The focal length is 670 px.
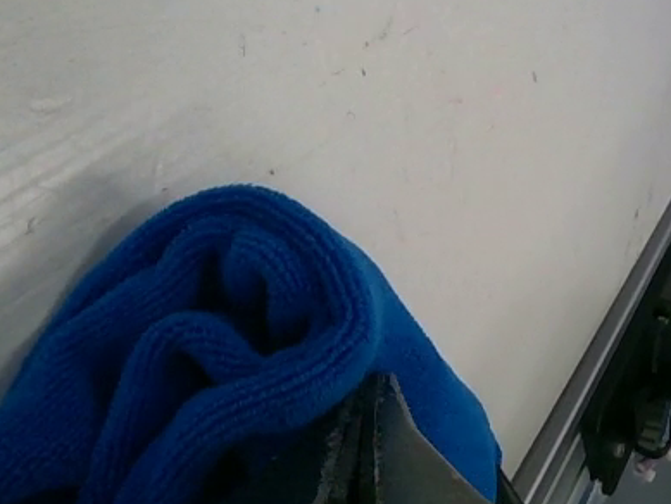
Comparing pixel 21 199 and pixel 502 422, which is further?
pixel 502 422

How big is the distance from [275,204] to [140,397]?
0.04 m

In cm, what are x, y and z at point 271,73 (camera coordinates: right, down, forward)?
(-1.6, -4.5, 17.4)

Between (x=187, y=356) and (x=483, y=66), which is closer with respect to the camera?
(x=187, y=356)

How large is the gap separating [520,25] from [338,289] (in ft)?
0.62

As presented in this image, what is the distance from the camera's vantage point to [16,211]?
0.432ft

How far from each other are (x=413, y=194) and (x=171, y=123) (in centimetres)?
9.4

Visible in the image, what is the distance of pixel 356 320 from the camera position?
12.2 centimetres

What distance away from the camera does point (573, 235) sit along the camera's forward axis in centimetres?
33.2

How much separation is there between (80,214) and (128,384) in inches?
1.44

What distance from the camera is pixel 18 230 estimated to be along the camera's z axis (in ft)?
0.43

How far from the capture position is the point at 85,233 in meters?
0.14

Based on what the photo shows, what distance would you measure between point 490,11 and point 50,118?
0.17 m

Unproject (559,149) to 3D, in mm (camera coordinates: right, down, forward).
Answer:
(105, -48, 307)

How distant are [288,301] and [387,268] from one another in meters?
0.09

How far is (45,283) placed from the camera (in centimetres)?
13.7

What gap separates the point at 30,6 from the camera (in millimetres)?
130

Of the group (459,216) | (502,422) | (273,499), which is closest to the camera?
(273,499)

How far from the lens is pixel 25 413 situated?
0.411 feet

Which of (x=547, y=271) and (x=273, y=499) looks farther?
(x=547, y=271)

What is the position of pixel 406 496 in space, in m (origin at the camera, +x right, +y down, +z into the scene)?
(0.009, 0.029, 0.080)

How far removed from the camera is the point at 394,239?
0.720 feet

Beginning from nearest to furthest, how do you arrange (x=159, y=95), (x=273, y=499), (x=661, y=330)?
(x=273, y=499), (x=159, y=95), (x=661, y=330)
